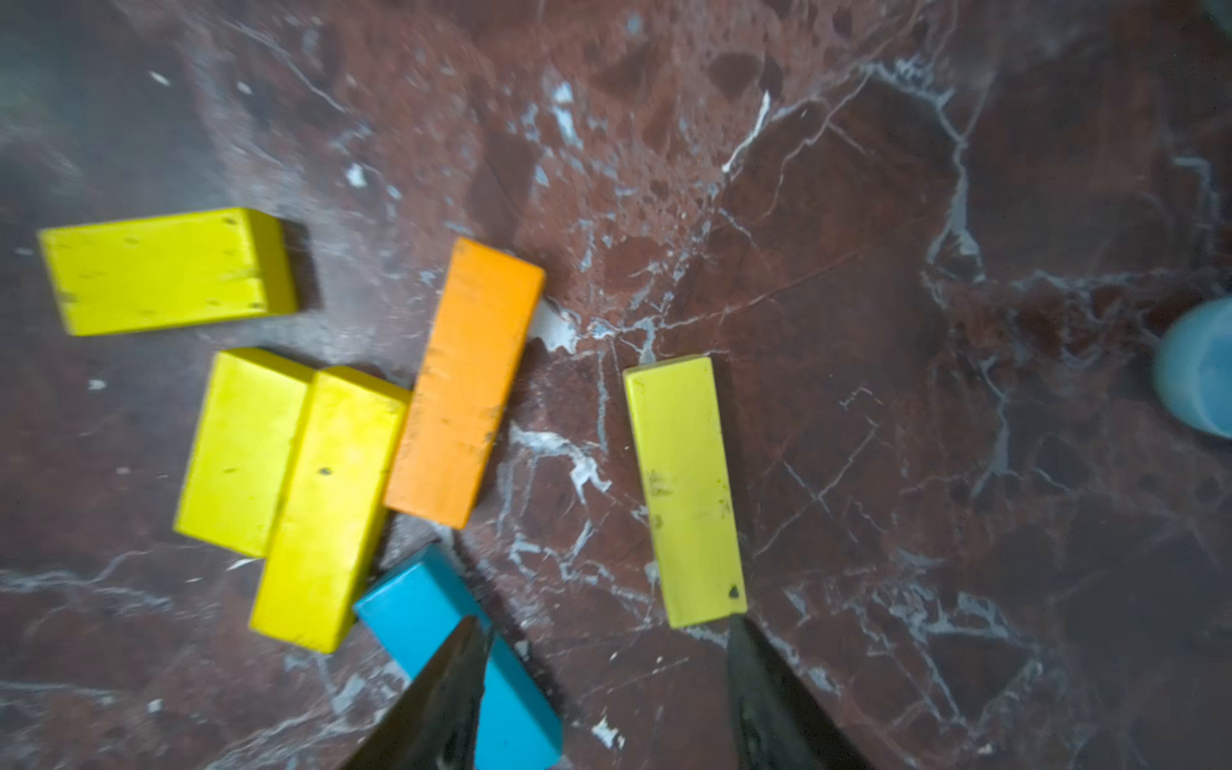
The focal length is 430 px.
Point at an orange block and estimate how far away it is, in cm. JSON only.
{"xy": [494, 287], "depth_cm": 13.9}
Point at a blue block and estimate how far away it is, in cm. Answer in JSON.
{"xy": [412, 607], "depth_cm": 15.2}
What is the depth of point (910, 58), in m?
0.146
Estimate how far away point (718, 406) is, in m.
0.161
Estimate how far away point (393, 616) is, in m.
0.152
